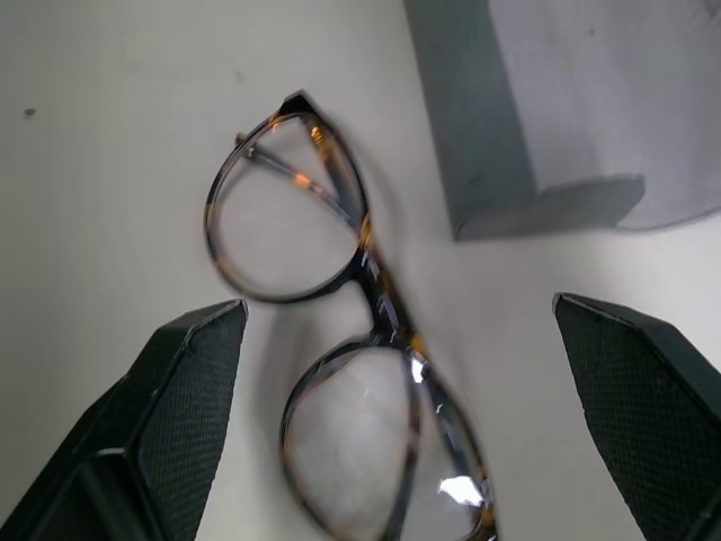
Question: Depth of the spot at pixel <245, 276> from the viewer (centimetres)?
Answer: 12.2 centimetres

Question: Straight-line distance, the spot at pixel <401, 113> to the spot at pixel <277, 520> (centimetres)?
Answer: 12.3 centimetres

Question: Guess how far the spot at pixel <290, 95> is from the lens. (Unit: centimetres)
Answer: 14.0 centimetres

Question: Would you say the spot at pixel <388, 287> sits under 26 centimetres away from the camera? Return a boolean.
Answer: true

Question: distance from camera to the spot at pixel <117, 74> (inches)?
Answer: 5.2 inches

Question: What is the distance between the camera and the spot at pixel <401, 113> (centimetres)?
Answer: 14.6 centimetres

